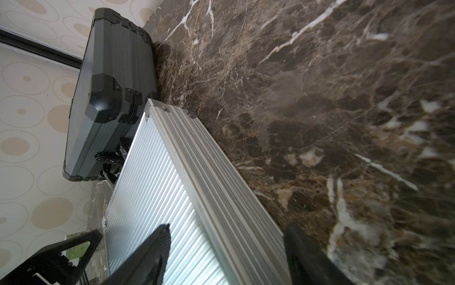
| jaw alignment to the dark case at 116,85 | 16.6cm to the left / 5.2cm up. |
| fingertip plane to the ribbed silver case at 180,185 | 3.4cm. |
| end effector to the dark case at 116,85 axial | 18.1cm. |
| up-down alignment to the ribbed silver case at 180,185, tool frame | 0.3cm up. |
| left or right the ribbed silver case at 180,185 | Left. |
